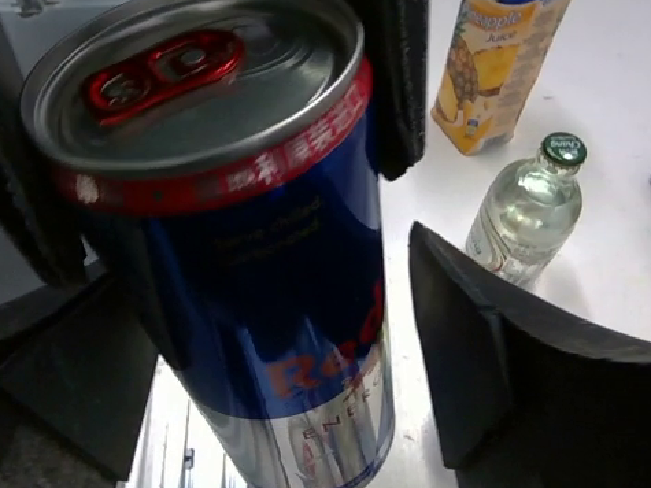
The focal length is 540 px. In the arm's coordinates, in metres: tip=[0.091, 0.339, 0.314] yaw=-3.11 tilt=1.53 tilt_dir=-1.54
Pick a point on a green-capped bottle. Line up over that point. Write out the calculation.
Green-capped bottle: pixel (528, 203)
Spot straight below the gripper: (290, 238)
Gap right in the picture ≈ 0.147 m
Gap up in the picture ≈ 0.129 m
Picture right, in the arm's axes = (cos(yaw), sin(yaw)) = (cos(-3.11), sin(-3.11)) = (-1.000, -0.032)
Picture up, in the arm's axes = (-sin(yaw), cos(yaw)) = (0.032, -1.000)
Move = gap right * picture right + gap up * picture up = 0.147 * (-1.000, -0.032) + 0.129 * (0.032, -1.000) = (-0.143, -0.134) m
Target = tip + move = (0.091, 0.339) + (-0.143, -0.134) = (-0.052, 0.205) m
Distance to move = sqrt((-0.143)^2 + (-0.134)^2) = 0.196 m
Lined up before moving (within 0.02 m)? 0.196 >= 0.02, so no
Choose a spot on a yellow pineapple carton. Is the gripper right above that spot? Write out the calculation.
Yellow pineapple carton: pixel (506, 23)
Spot straight below the gripper: (290, 238)
Gap right in the picture ≈ 0.153 m
Gap up in the picture ≈ 0.273 m
Picture right, in the arm's axes = (cos(yaw), sin(yaw)) = (cos(-3.11), sin(-3.11)) = (-1.000, -0.032)
Picture up, in the arm's axes = (-sin(yaw), cos(yaw)) = (0.032, -1.000)
Move = gap right * picture right + gap up * picture up = 0.153 * (-1.000, -0.032) + 0.273 * (0.032, -1.000) = (-0.144, -0.278) m
Target = tip + move = (0.091, 0.339) + (-0.144, -0.278) = (-0.053, 0.061) m
Distance to move = sqrt((-0.144)^2 + (-0.278)^2) = 0.313 m
Lined up (within 0.02 m)? 0.313 >= 0.02, so no
